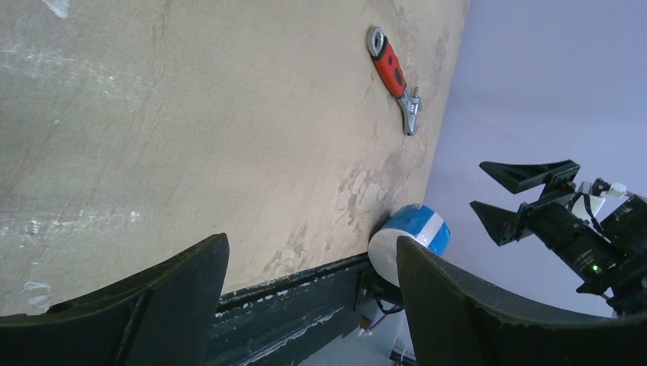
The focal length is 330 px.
is the point at [95, 51] nearer to camera compared to the point at [593, 20]
Write 1 for yes and 0 for no.
Answer: 1
Say the depth of the point at [207, 19]. Reply in plain English.
Answer: 21.4 cm or so.
The point at [442, 35] is how far from the camera? Reply in plain English.
Answer: Roughly 65.7 cm from the viewpoint.
If I'm looking through this camera, how far away is the point at [397, 39]? Reply in plain English.
Answer: Depth: 47.8 cm.
Compute the depth of the point at [75, 107] in camera coordinates. Reply in plain English.
Answer: Looks like 16.4 cm.
depth from camera for the point at [461, 165]
Reply in plain English.
Answer: Close to 82.9 cm.
